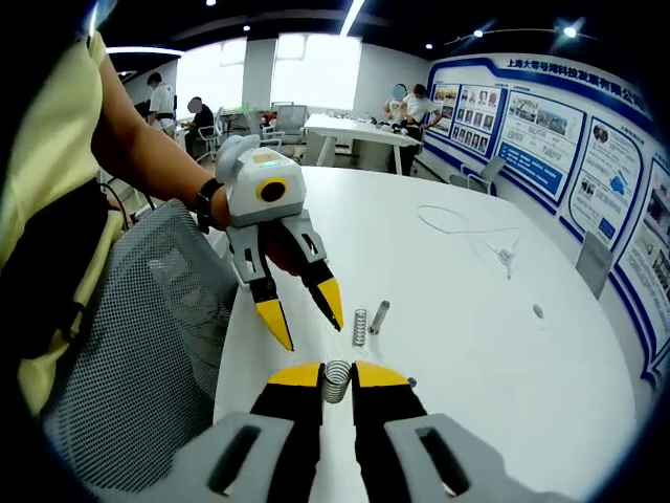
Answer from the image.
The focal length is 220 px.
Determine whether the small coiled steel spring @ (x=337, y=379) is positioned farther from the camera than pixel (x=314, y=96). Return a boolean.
false
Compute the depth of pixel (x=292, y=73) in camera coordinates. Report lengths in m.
~3.120 m
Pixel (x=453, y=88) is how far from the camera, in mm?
~2571 mm
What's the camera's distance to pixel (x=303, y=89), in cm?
~336.2 cm
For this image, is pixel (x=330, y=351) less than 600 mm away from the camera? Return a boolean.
true
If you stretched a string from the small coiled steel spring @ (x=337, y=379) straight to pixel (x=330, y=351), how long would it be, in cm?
~15.4 cm
